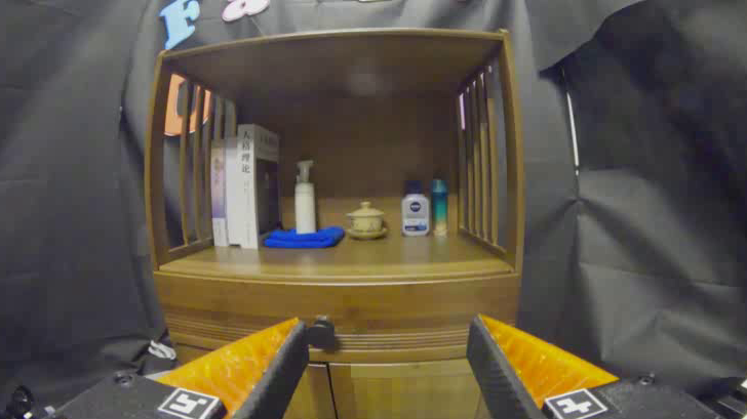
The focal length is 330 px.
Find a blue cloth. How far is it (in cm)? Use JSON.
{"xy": [281, 238], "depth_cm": 61.3}
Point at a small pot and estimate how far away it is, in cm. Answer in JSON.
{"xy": [367, 217], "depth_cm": 67.9}
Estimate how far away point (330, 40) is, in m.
0.422
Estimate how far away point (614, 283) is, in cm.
73.9
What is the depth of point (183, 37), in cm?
104.7
